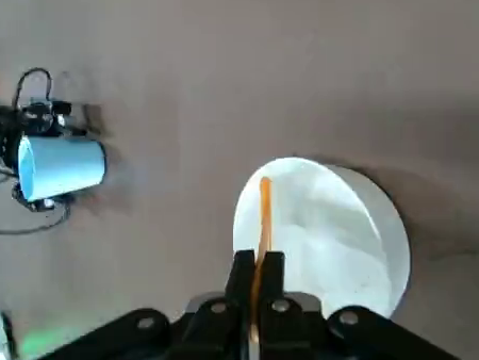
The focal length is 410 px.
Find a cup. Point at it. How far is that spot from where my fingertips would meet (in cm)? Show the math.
Where the fingertips would meet: pixel (262, 268), depth: about 15.6 cm
Cup: pixel (58, 165), depth: about 47.5 cm
Forward = object depth - fingertip depth = 47.5 - 15.6 = 31.9 cm
Right of the fingertips: about -25.5 cm
Down from the fingertips: about -0.7 cm
Straight-line distance = sqrt(forward^2 + right^2 + down^2) = sqrt(31.9^2 + (-25.5)^2 + (-0.7)^2) = 40.8 cm
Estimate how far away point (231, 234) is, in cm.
35.1
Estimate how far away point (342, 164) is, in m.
0.268
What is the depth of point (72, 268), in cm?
63.0
